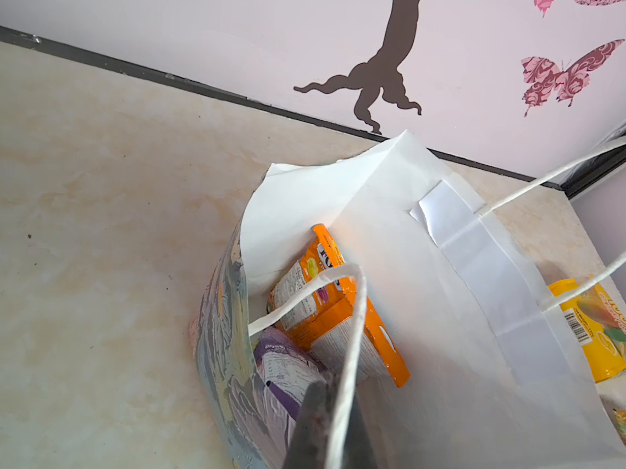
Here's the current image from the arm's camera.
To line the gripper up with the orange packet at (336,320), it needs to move 1.2 centimeters right.
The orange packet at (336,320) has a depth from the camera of 32.1 centimeters.
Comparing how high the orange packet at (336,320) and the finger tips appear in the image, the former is higher.
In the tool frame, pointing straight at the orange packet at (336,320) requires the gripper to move down.
